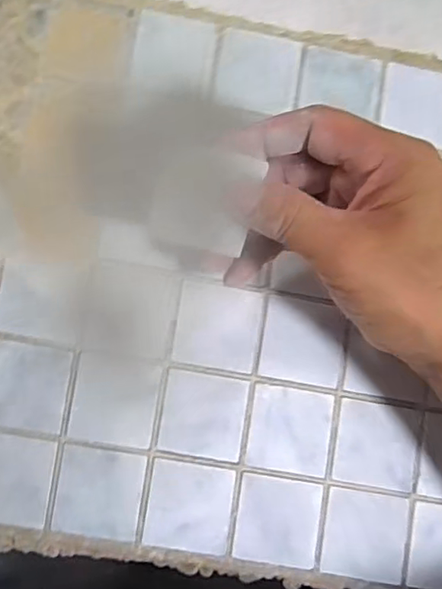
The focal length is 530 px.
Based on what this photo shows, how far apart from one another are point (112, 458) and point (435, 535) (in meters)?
0.19

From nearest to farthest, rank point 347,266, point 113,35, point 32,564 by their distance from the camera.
point 347,266, point 113,35, point 32,564

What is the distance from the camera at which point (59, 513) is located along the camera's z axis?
281mm

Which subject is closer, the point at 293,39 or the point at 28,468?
the point at 28,468

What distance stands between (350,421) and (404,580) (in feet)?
0.30

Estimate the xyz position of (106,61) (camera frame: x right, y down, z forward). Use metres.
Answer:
(-0.070, -0.139, 0.310)

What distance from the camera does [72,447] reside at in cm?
28.5

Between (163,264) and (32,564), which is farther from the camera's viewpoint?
(32,564)

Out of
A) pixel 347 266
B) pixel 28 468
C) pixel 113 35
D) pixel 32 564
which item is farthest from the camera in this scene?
pixel 32 564

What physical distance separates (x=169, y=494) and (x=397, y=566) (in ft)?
0.44

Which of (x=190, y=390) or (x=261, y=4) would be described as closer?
(x=190, y=390)

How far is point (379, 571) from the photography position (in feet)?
1.06

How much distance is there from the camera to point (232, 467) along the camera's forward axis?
0.31 metres

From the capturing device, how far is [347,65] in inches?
13.51

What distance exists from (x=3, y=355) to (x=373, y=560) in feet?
0.78

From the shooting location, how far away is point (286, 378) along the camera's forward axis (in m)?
0.32

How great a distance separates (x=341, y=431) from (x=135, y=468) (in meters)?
0.12

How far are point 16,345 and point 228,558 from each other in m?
0.17

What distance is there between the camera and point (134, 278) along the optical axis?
0.30 metres

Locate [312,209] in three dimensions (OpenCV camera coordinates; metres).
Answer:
(0.037, -0.037, 0.244)

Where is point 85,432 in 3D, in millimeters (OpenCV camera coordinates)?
(-77, 77, 287)

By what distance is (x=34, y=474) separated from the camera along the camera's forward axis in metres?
0.28

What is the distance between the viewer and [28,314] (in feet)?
0.93
